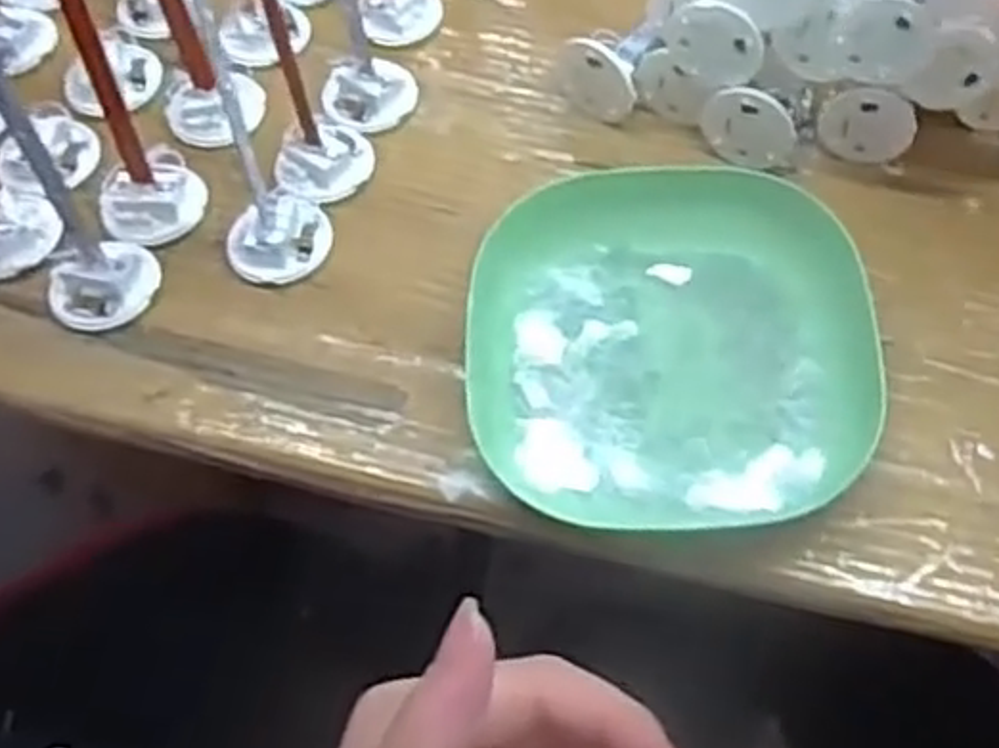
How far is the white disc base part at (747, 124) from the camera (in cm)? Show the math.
Edges: (698, 129), (797, 129)
Actual size ≈ 4.0 cm
Apparent size = 797 - 698 = 99 px
Focal length ≈ 1170 px
Distance from the camera = focal length * actual size / apparent size = 1170 * 4.0 / 99 = 47.3 cm
